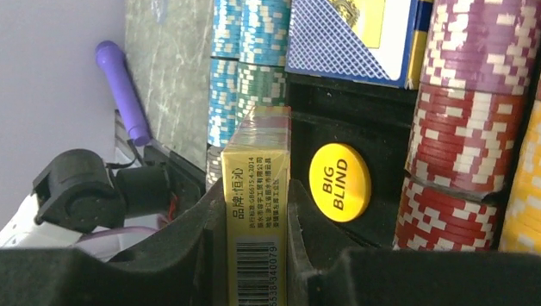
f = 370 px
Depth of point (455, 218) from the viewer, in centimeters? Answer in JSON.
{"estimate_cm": 14.3}
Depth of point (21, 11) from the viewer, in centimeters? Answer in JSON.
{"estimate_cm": 59.1}
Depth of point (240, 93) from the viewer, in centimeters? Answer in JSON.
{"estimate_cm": 25.5}
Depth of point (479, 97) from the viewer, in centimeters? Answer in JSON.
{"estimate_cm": 13.1}
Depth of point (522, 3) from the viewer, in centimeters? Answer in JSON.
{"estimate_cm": 12.1}
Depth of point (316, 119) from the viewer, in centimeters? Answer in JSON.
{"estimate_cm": 24.8}
